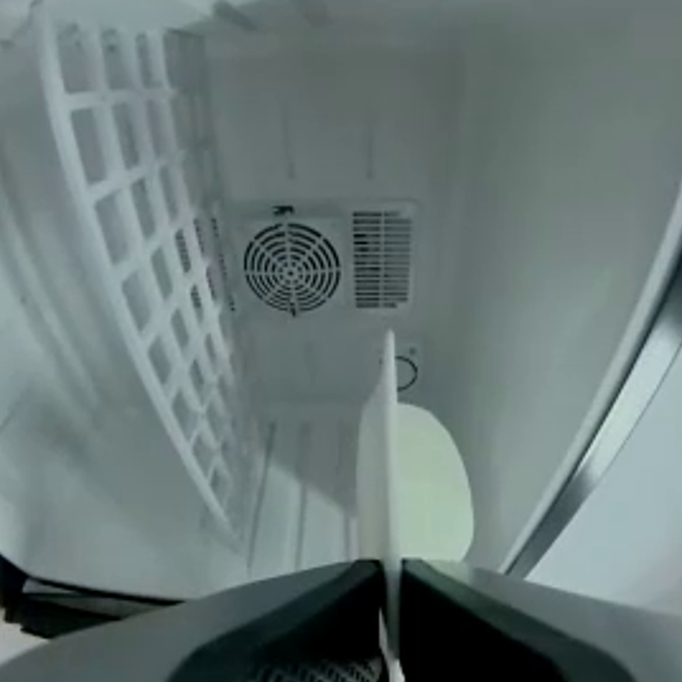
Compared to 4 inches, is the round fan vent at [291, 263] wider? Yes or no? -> no
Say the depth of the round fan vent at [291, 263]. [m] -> 0.299 metres
